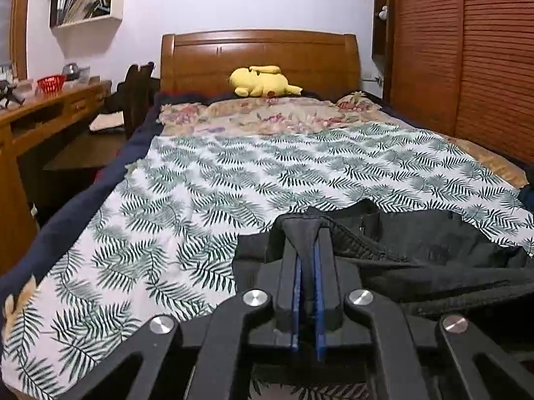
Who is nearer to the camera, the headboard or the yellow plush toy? The yellow plush toy.
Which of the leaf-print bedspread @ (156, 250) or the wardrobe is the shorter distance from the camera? The leaf-print bedspread.
